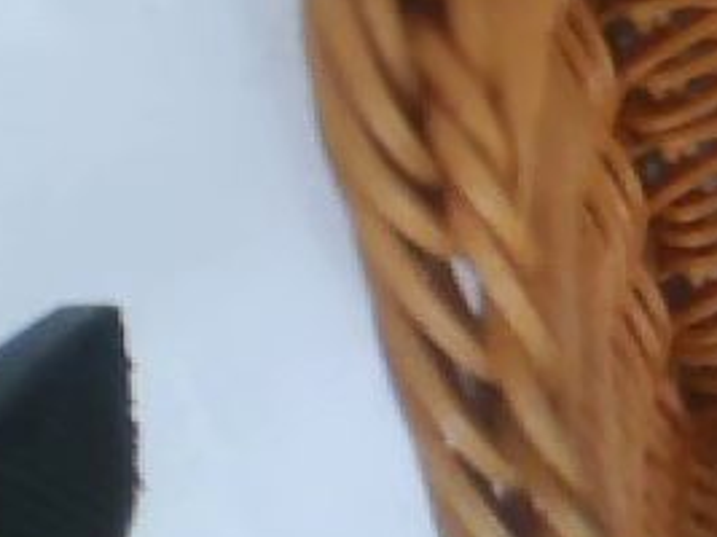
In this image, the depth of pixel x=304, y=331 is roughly 22.3 centimeters.
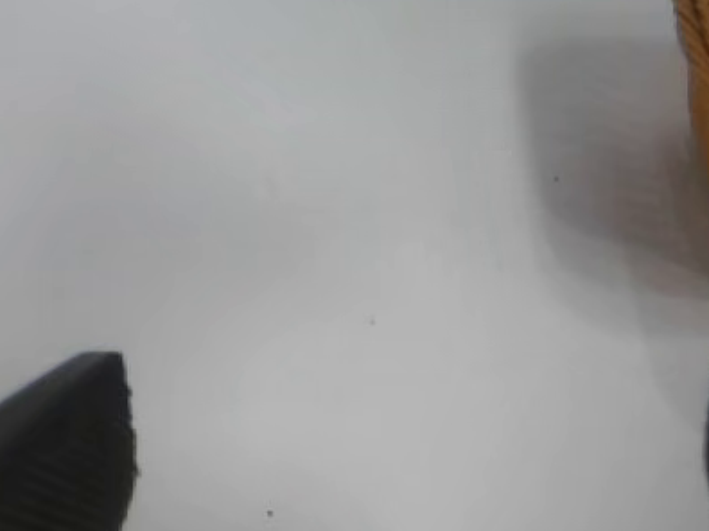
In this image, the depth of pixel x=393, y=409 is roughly 40.1 centimeters.
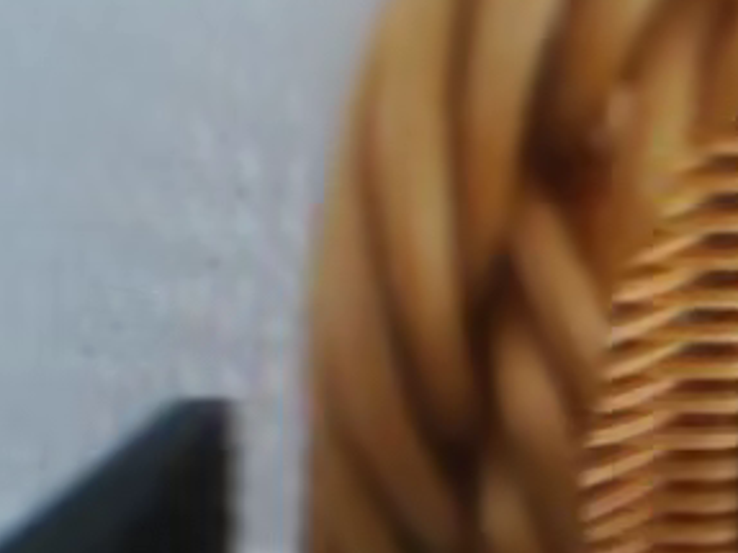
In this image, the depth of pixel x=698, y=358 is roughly 16.9 centimeters.
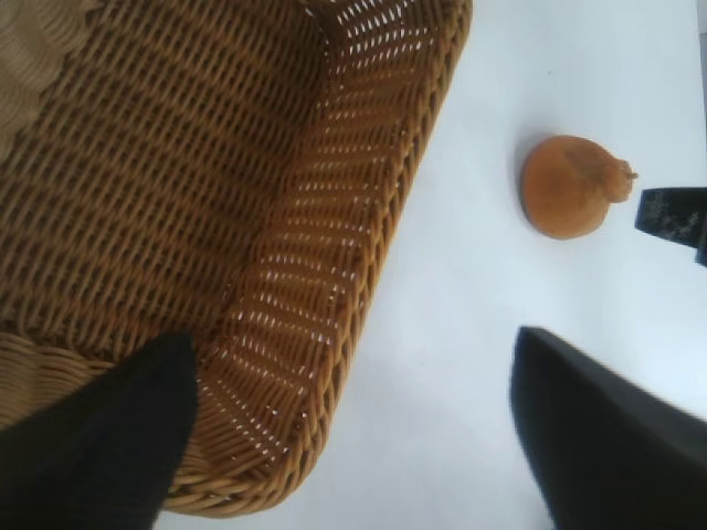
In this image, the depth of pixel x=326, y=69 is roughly 33.9 centimeters.
